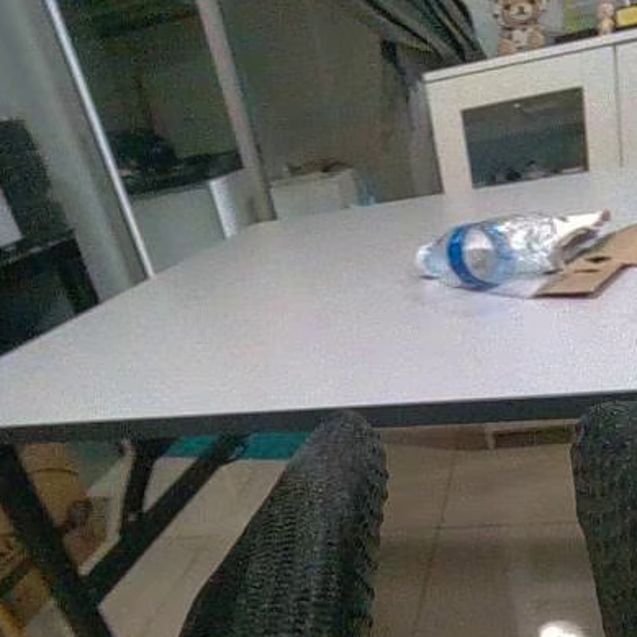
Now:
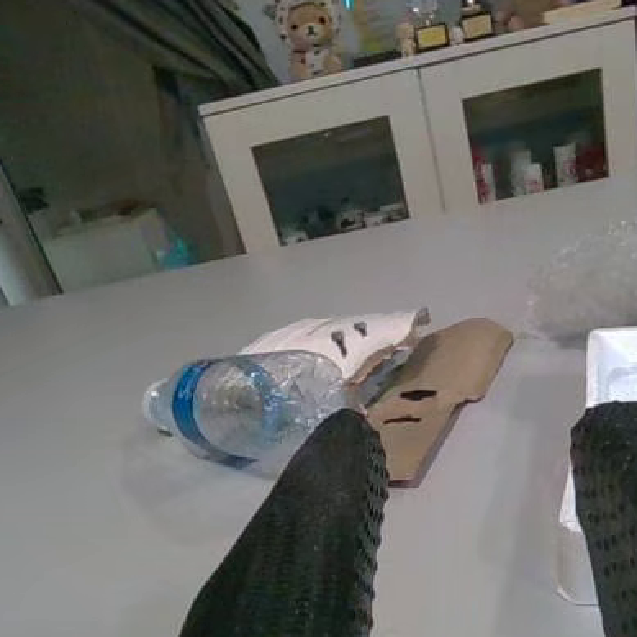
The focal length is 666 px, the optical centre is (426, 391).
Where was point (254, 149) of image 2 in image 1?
[463, 112]
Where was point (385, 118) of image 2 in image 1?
[579, 89]
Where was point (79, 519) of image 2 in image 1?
[385, 310]
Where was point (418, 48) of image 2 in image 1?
[616, 26]
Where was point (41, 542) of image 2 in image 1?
[366, 317]
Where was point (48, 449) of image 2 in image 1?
[349, 284]
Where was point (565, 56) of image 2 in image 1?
out of view
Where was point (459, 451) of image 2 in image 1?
[622, 285]
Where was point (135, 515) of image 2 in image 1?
[419, 308]
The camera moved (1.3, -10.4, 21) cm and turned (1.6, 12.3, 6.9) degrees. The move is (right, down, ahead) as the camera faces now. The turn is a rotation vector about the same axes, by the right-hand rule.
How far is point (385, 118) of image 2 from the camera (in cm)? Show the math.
Match in image 1: (579, 89)
Lens distortion: small
With the camera's turn undone = (579, 89) rotated by (-1.6, -12.3, -6.9) degrees = (398, 110)
Shift in x = 398 - 385 = 13 px
Pixels from centre = 398 - 426 = -28 px
Depth = (focal length × move right - pixels from centre × move ahead) / shift = (666 × 1.3 - (-28) × 21) / 13 = (865.8 - (-588)) / 13 = 1453.8 / 13 = 111.8 cm
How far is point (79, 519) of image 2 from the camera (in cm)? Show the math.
Match in image 1: (385, 310)
Lens distortion: small
With the camera's turn undone = (385, 310) rotated by (-1.6, -12.3, -6.9) degrees = (229, 341)
Shift in y = 341 - 519 = -178 px
Pixels from centre = 341 - 391 = -50 px
Depth = (focal length × move down - pixels from centre × move ahead) / shift = (666 × (-10.4) - (-50) × 21) / (-178) = (-6926.4 - (-1050)) / (-178) = -5876.4 / (-178) = 33.0 cm
